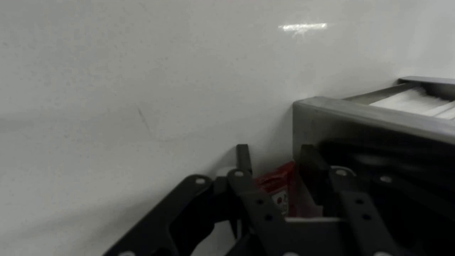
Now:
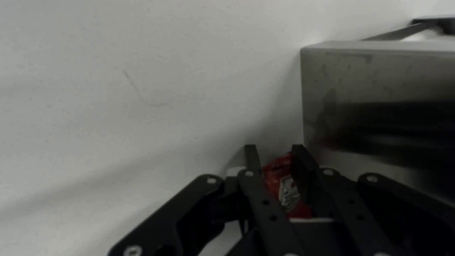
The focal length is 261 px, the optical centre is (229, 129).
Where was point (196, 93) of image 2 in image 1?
[198, 133]
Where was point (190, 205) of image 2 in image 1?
on the gripper
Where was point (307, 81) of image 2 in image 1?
[297, 130]
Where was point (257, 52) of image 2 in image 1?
[255, 102]
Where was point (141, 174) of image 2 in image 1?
[139, 201]
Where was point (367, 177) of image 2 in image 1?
on the gripper
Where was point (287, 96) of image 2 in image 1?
[278, 141]
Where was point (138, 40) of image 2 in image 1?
[154, 84]
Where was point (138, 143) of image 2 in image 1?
[140, 173]
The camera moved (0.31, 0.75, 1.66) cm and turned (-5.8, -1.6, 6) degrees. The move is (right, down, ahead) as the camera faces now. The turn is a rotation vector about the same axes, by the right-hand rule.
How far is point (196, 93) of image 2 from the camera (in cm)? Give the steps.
Match in image 1: (198, 133)
Lens distortion: small
With the camera's turn undone = (198, 133) rotated by (5.8, 1.6, -6) degrees = (204, 109)
Parallax in y = 109 - 93 = 16 px
Pixels from centre = 109 - 129 = -20 px
Depth = (focal length × move down - pixels from centre × move ahead) / parallax = (261 × 0.75 - (-20) × 1.66) / 16 = (195.75 - (-33.2)) / 16 = 228.95 / 16 = 14.3 cm
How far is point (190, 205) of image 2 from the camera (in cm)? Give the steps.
Match in image 1: it moves with the camera, so can't triangulate
Estimated depth ≈ 10.2 cm
